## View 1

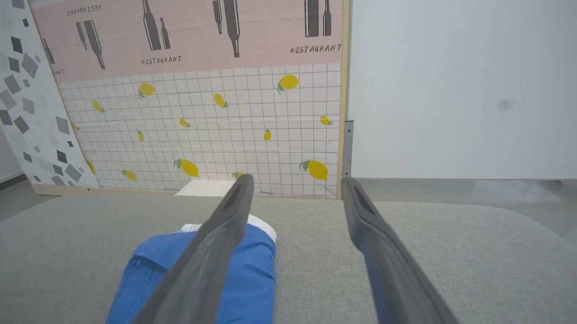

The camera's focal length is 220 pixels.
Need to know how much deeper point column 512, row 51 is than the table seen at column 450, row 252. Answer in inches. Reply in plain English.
Around 19.7 inches, I think.
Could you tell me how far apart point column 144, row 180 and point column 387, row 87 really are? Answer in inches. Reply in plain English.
That's roughly 47.8 inches.
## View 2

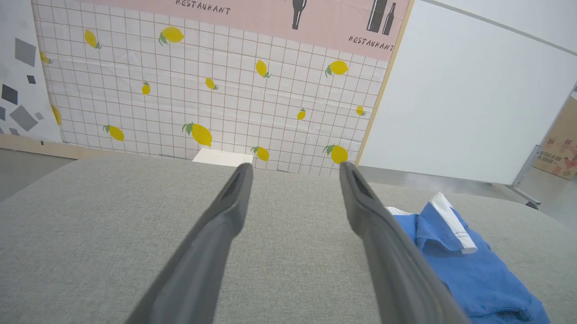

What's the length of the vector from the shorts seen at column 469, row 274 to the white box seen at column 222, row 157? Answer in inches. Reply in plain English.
My estimate is 32.0 inches.
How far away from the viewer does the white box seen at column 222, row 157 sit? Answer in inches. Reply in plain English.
The depth is 35.0 inches.
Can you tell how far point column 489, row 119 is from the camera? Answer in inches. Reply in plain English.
Approximately 43.8 inches.
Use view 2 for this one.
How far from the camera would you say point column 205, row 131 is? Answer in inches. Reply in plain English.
Close to 35.1 inches.
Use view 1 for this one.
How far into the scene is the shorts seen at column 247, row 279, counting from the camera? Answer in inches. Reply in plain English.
Depth: 8.8 inches.
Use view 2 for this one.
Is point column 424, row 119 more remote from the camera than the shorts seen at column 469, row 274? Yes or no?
yes
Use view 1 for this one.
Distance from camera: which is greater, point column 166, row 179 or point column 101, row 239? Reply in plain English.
Point column 166, row 179 is deeper.
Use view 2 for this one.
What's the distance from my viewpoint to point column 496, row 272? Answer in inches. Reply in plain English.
It's about 9.4 inches away.
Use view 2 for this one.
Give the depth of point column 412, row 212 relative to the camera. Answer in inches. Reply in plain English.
15.0 inches or so.
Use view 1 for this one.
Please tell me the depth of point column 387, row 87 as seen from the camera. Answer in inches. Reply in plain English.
Approximately 35.8 inches.
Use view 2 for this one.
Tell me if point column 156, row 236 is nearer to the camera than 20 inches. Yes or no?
yes
